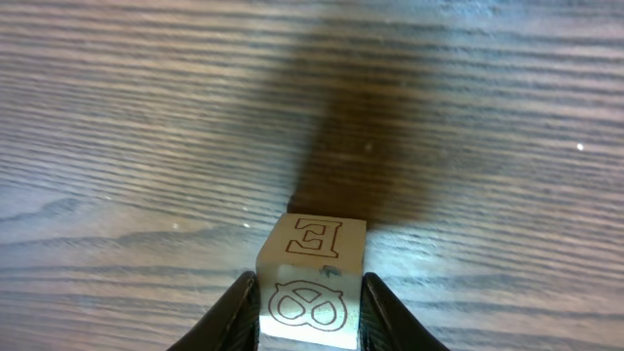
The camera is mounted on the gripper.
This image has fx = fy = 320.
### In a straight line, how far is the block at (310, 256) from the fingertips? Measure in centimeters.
roughly 1.2 cm

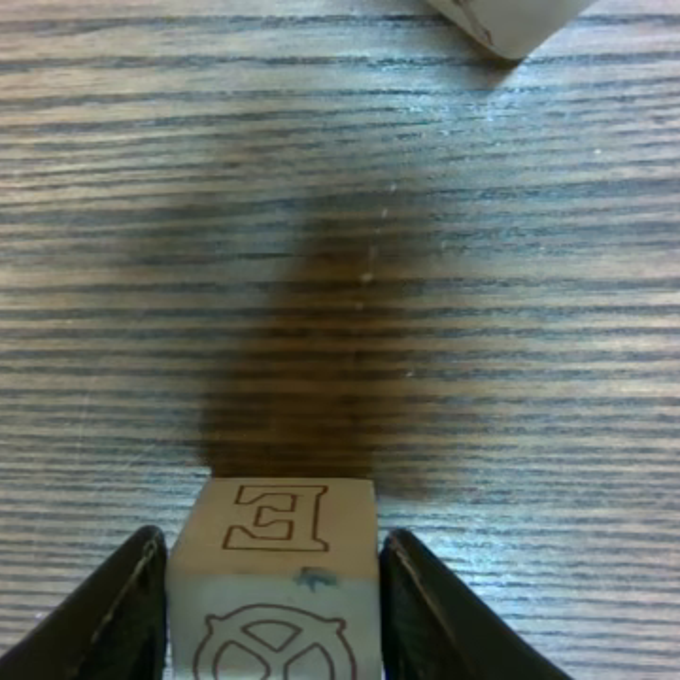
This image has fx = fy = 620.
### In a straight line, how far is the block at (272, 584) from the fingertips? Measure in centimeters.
roughly 1.2 cm

